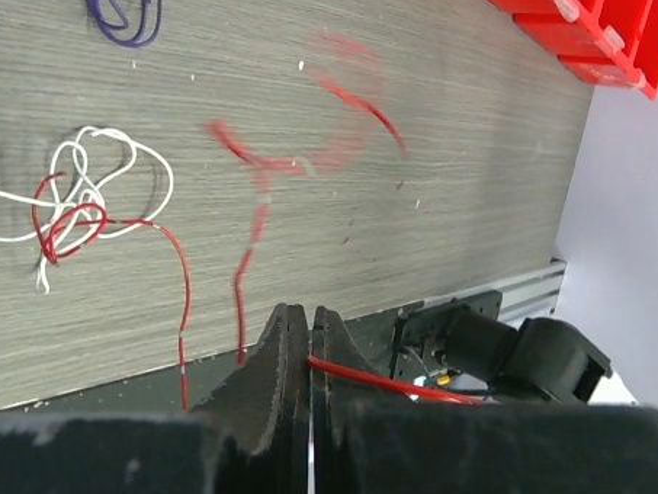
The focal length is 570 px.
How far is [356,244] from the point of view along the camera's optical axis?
453 mm

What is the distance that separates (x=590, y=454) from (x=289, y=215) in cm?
35.9

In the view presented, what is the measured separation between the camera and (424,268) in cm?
53.8

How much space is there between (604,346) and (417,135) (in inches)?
20.16

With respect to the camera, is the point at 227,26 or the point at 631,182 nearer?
the point at 227,26

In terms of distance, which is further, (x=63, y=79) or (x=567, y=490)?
(x=63, y=79)

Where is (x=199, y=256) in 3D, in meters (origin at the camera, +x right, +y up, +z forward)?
(-0.078, -0.006, 0.342)

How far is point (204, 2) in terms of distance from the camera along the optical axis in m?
0.30

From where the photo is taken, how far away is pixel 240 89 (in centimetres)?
33.1

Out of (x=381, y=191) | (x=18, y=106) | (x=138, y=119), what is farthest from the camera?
(x=381, y=191)

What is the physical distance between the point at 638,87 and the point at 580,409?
0.68 m

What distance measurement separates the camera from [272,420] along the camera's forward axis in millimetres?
77

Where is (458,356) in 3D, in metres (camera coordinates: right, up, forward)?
(0.129, -0.109, 0.570)

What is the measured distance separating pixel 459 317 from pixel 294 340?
48.5 cm

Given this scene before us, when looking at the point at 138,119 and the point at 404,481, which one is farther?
the point at 138,119

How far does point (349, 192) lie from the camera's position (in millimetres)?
427

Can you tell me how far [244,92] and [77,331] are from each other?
16.3 centimetres

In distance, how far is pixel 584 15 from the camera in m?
0.46

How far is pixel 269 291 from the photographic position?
1.293ft

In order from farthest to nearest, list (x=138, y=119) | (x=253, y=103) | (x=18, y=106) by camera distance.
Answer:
(x=253, y=103)
(x=138, y=119)
(x=18, y=106)

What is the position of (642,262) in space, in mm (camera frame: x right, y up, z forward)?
(415, -20, 754)

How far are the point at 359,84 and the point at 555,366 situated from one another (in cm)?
29.6

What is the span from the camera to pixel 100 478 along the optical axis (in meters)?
0.03
